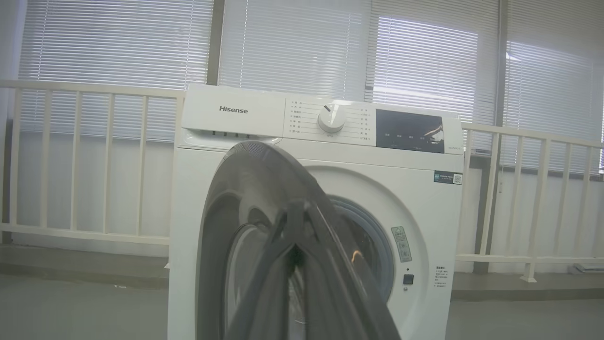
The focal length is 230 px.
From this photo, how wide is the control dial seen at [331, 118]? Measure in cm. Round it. Probably around 5 cm.
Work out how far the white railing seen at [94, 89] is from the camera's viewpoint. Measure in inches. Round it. Estimated at 43 in.
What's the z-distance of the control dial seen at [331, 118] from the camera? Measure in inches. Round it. The control dial seen at [331, 118] sits about 18 in away.
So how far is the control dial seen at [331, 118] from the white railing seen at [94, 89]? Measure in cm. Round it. Best guess: 129 cm.
